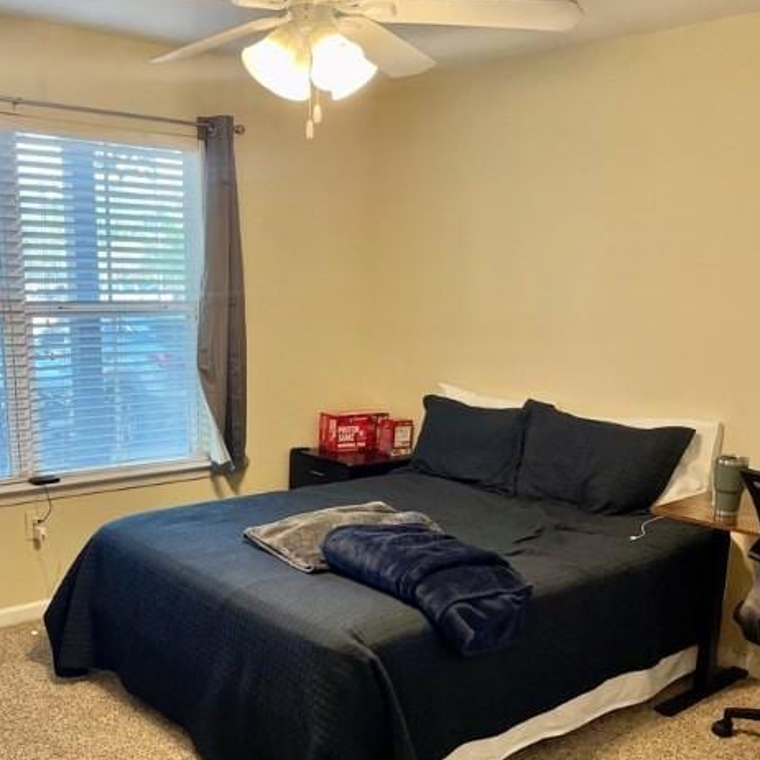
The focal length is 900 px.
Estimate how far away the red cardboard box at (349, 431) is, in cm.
461.7
